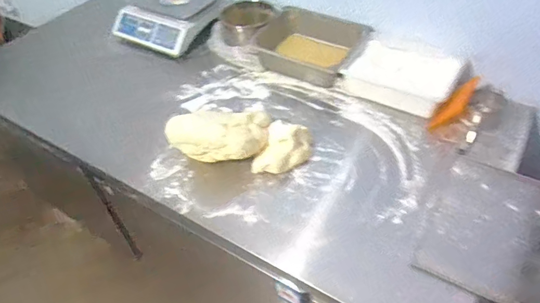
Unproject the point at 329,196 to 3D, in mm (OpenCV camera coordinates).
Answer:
(143, 109, 973)

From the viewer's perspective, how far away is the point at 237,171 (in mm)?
1051

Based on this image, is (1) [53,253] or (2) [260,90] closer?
(2) [260,90]

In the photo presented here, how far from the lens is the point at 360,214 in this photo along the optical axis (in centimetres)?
93.5

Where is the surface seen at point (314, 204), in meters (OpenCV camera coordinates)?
(0.106, 0.127, 0.961)

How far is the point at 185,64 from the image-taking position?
1491 mm

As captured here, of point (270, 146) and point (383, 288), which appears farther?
point (270, 146)

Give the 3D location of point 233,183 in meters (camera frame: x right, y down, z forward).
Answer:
(-0.092, 0.081, 1.037)

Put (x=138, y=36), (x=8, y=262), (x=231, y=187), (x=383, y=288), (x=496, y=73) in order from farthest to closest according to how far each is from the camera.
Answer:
(x=8, y=262), (x=138, y=36), (x=496, y=73), (x=231, y=187), (x=383, y=288)

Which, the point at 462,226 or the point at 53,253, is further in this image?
the point at 53,253

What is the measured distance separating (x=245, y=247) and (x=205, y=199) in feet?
0.604

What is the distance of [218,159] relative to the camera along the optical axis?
103.7cm

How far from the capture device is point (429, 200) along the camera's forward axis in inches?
37.16

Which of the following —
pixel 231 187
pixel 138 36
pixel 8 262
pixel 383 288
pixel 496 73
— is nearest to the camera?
pixel 383 288

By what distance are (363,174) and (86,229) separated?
1.444 meters

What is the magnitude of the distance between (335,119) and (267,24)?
1.732 ft

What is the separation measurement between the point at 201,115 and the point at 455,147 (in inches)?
26.72

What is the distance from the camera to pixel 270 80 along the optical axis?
132.3cm

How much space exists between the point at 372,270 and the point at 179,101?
0.788 meters

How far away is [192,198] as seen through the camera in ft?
3.340

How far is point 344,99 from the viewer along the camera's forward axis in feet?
3.993

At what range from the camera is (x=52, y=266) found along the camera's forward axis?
1.817 meters

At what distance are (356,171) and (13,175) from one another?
1829mm
